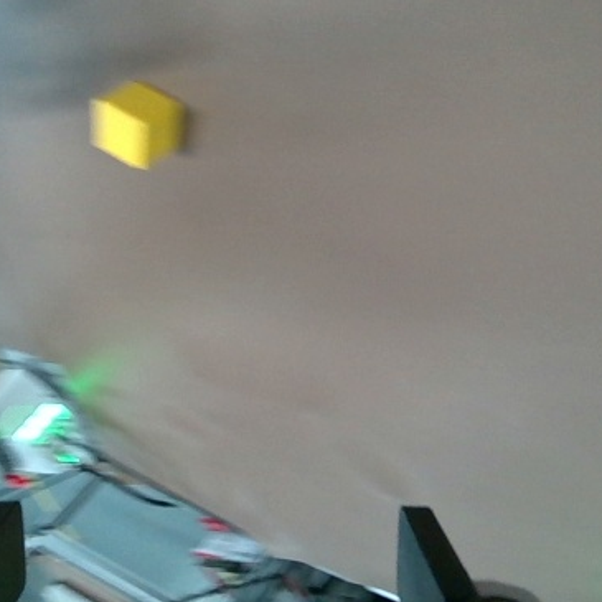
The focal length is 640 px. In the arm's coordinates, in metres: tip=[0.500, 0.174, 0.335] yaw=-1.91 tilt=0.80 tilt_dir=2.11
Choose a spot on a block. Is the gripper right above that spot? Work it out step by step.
Block: pixel (136, 121)
Spot straight below the gripper: (539, 87)
Gap right in the image ~ -0.284 m
Gap up in the image ~ -0.075 m
Image right, in the arm's axes = (cos(yaw), sin(yaw)) = (cos(-1.91), sin(-1.91)) = (-0.333, -0.943)
Image up, in the arm's axes = (-sin(yaw), cos(yaw)) = (0.943, -0.333)
Move = gap right * image right + gap up * image up = -0.284 * (-0.333, -0.943) + (-0.075) * (0.943, -0.333) = (0.024, 0.293) m
New position = tip + move = (0.500, 0.174) + (0.024, 0.293) = (0.524, 0.467) m
Distance to move = sqrt(0.024**2 + 0.293**2) = 0.294 m
Lined up (within 0.02 m)? 0.294 >= 0.02, so no
